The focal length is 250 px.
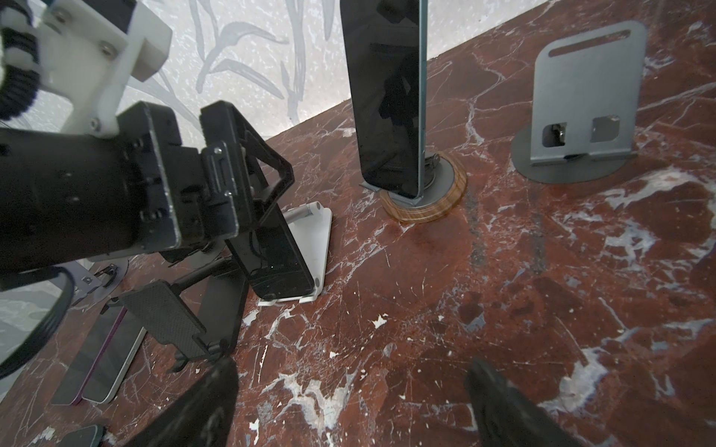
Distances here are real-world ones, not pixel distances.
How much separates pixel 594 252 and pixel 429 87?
0.30m

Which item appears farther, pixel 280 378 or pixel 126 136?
pixel 280 378

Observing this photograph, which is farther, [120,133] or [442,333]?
[442,333]

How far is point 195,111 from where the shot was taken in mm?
541

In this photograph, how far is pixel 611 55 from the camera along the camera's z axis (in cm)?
16.9

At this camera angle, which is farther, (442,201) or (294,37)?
(294,37)

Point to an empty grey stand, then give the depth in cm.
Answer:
(584, 105), 18.3 cm

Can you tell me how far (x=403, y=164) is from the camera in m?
0.21

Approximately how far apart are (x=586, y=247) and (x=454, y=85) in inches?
10.47

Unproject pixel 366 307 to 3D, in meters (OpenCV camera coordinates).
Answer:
(0.017, 0.072, 0.236)

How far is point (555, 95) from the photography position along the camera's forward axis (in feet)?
0.62

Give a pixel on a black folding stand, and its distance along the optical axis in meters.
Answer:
[163,313], 0.247 meters

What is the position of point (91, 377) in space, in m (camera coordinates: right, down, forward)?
(-0.359, 0.200, 0.351)

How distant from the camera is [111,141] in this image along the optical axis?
0.427ft

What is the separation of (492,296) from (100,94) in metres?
0.28

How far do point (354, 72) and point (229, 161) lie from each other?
5.17 inches

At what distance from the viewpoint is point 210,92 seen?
0.51 m

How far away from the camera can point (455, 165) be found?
0.27 metres

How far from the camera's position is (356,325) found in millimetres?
230
